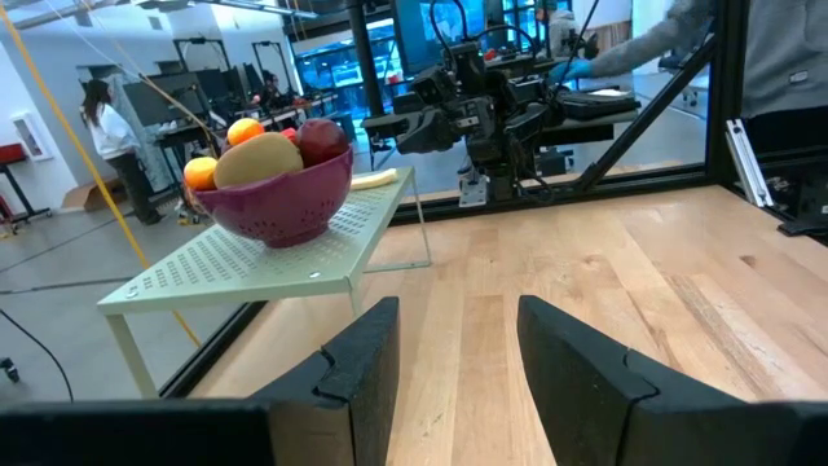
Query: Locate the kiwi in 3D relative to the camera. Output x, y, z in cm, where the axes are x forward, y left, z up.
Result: (32.6, 11.8, 6.2)
